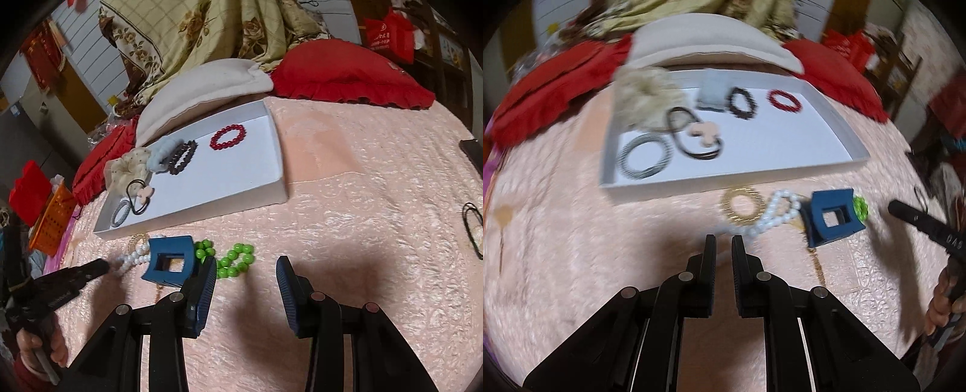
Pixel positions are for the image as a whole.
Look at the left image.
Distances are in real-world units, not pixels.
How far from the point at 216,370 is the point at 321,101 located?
0.41 m

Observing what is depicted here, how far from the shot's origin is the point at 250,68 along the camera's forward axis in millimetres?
383

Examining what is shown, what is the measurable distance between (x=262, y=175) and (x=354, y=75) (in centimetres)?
27.9

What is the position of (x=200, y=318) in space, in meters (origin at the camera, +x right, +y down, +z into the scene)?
(-0.019, 0.046, 0.072)

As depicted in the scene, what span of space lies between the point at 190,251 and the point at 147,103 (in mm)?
894

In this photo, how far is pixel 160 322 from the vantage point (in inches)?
2.37

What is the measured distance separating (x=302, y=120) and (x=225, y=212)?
0.18m

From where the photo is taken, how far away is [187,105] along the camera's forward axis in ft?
1.14

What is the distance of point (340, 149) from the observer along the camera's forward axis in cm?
19.7

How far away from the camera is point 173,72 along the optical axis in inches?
27.12

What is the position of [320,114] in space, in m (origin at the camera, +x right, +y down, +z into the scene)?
(0.121, -0.157, 0.245)

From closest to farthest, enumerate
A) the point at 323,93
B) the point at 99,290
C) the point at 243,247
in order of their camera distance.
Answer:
the point at 243,247 → the point at 99,290 → the point at 323,93

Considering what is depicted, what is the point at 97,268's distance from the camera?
0.18m

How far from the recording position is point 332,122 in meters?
0.23

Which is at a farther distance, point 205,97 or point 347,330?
point 205,97

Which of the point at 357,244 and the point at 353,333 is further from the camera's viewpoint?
the point at 357,244

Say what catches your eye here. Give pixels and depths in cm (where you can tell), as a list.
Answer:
- red bead bracelet [228, 137]
- white tray [272, 193]: 17.8 cm
- pale blue scrunchie [161, 151]: 29.6 cm
- orange basket [53, 217]
- white pillow [205, 87]: 32.8 cm
- black hair tie [473, 223]

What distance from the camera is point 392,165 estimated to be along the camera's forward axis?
15.9 cm
